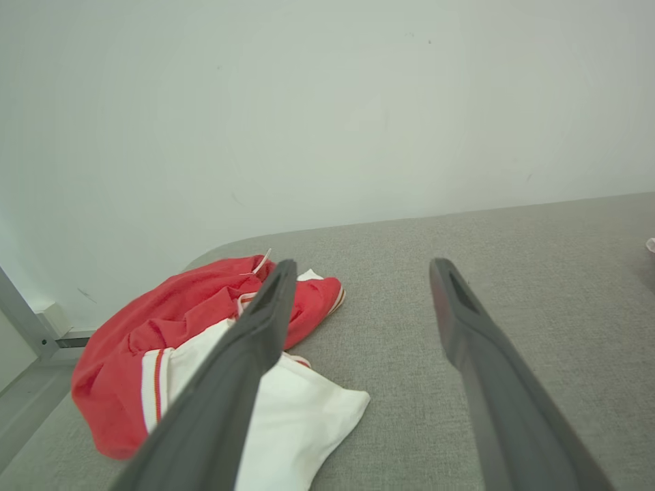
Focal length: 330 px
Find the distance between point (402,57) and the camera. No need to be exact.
0.57 m
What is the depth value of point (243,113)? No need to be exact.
0.64 m
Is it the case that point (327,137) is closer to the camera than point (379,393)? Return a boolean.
False
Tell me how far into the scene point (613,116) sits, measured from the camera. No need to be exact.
0.55 m
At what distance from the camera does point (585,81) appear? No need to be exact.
0.54 m
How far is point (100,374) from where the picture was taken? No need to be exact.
0.23 m
